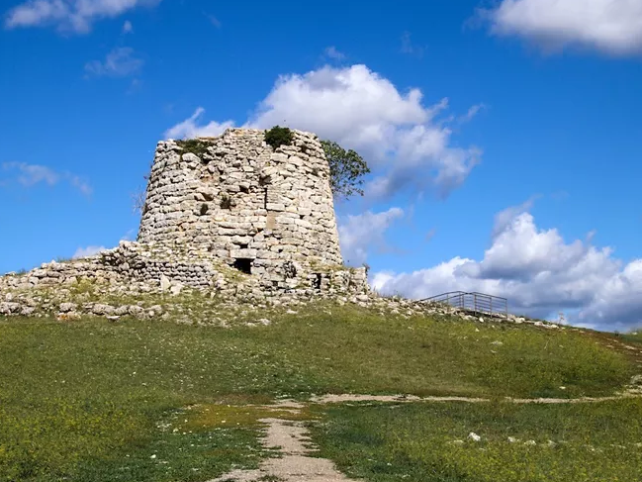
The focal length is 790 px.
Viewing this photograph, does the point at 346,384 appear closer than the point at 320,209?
Yes

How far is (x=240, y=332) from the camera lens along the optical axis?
1305 inches

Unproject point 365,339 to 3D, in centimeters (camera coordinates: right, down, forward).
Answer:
(187, 415, 3316)

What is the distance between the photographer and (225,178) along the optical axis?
44.2 m

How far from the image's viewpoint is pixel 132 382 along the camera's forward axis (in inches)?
963

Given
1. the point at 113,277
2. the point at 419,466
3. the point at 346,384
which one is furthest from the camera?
the point at 113,277

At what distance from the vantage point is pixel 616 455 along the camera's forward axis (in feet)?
49.3

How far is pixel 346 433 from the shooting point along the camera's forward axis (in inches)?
703

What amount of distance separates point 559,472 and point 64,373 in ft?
54.3

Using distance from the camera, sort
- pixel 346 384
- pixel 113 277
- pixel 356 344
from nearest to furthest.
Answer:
1. pixel 346 384
2. pixel 356 344
3. pixel 113 277

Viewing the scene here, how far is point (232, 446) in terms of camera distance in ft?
51.6

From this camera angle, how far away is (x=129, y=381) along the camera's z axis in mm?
24518

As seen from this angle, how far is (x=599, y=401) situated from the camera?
2554 centimetres

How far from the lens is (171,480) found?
12.7 m

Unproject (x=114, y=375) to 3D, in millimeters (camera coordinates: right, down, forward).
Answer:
(-6512, 4236, 24859)

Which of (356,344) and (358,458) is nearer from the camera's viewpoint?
(358,458)

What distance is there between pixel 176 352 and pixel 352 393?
6.96 metres

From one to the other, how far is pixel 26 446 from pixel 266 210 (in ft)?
95.9

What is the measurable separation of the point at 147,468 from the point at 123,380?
1116 cm

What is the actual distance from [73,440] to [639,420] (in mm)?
14271

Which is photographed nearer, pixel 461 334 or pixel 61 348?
pixel 61 348

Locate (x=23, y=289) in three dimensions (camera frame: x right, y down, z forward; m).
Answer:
(-14.52, 2.36, 38.47)

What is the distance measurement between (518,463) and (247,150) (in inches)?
1301
